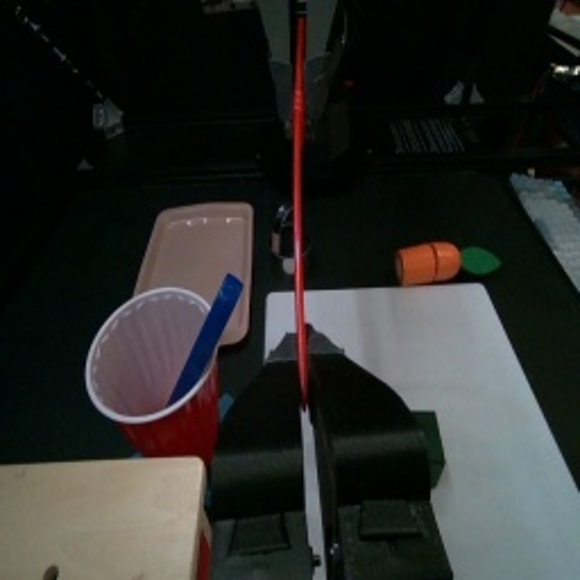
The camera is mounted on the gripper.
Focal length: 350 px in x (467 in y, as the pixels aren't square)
Point to the orange toy. Not visible? Then just say 'null'.
<427, 261>
In terms of distance to the camera, which is greater: the point at <327, 202> or the point at <365, 291>?
The point at <327, 202>
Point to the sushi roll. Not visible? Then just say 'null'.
null
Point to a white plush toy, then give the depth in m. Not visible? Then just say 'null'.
null
